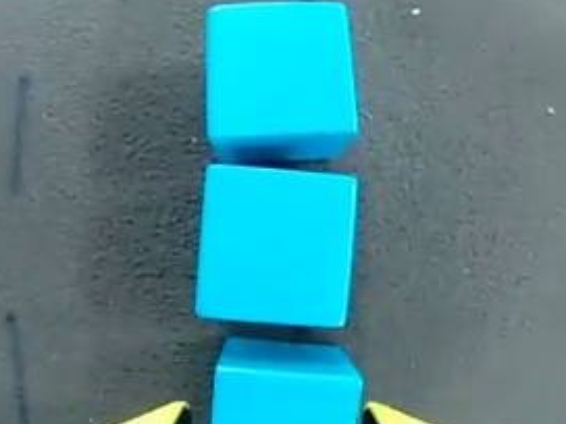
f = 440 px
Would the resting blue cube at (277,225) make it through a 0.6 inches-wide passage?
Options: Yes | No
No
At what distance from the camera does the resting blue cube at (277,225) appear?
Options: 2.3 inches | 3.2 inches
3.2 inches
